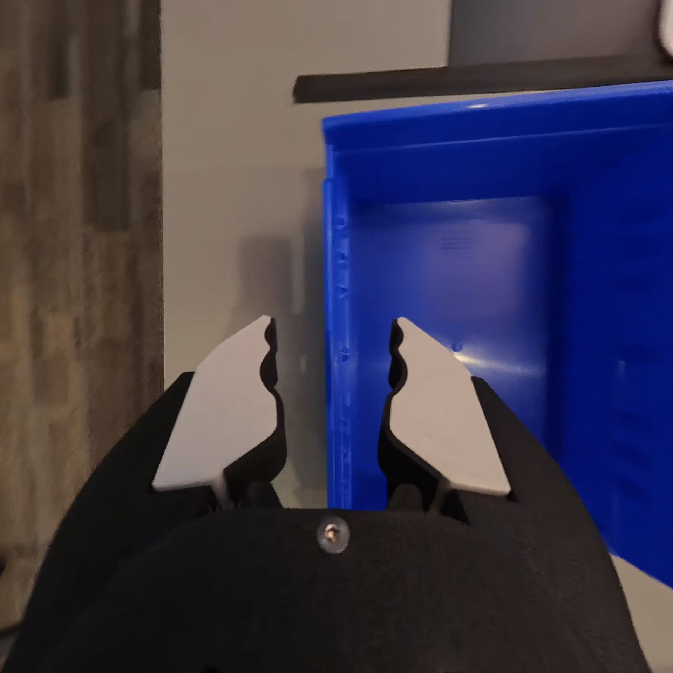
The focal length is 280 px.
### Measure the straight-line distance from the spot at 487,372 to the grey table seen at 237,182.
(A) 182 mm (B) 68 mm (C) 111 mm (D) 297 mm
(D)

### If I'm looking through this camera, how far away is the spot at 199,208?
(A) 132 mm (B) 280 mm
(B)

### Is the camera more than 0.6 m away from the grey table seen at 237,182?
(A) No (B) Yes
(A)

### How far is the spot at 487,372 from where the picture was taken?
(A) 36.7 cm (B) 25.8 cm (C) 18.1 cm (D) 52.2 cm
(B)

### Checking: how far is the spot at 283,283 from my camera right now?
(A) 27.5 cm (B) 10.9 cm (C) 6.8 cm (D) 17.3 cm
(A)

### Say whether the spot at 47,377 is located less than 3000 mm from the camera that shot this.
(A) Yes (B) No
(A)

